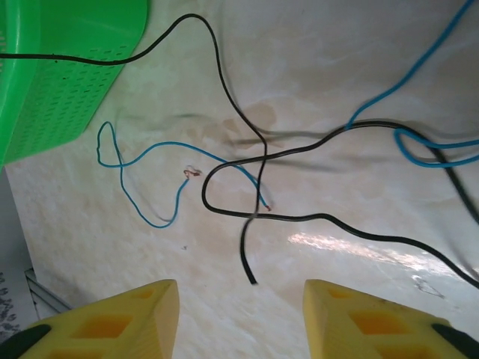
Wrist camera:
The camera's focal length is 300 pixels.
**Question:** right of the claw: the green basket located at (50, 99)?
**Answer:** No.

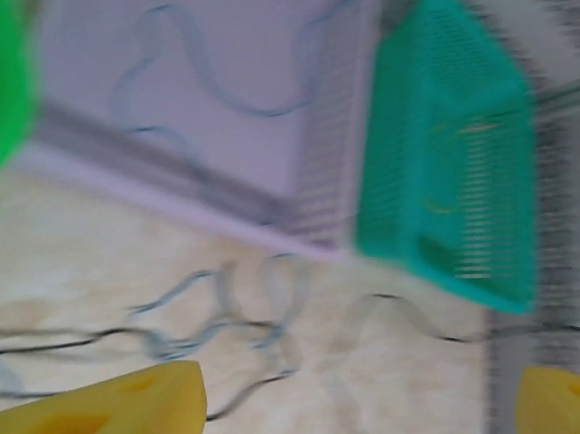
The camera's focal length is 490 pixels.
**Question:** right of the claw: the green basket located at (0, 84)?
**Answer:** No.

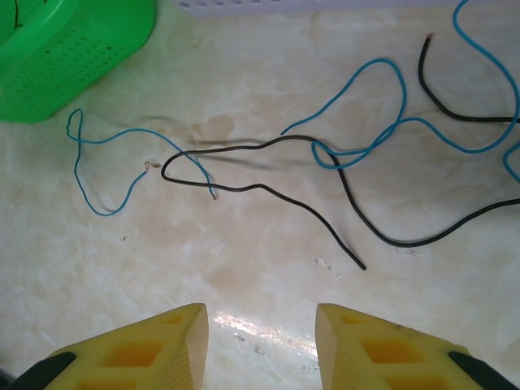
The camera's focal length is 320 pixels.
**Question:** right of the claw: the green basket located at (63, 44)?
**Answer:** No.

